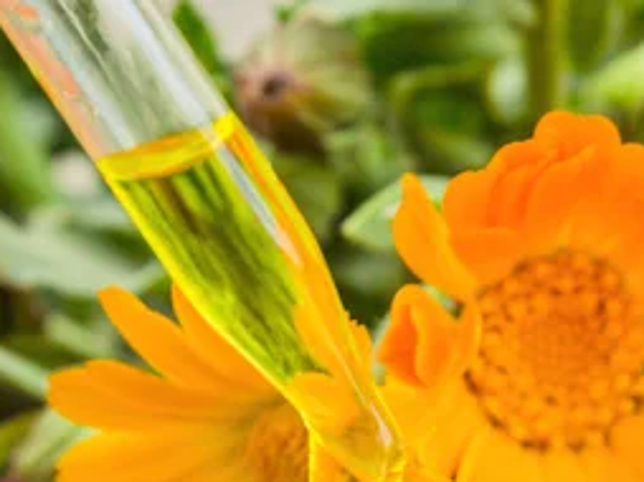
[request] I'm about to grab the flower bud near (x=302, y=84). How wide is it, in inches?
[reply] 0.6 inches
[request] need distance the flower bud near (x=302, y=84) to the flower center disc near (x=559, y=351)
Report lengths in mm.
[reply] 50 millimeters
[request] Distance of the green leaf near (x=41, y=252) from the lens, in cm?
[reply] 32.9 centimeters
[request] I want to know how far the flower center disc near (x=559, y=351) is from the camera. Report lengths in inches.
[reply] 10.9 inches
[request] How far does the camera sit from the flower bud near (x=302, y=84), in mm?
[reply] 309 millimeters
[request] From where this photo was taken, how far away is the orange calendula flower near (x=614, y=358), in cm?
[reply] 27.7 centimeters
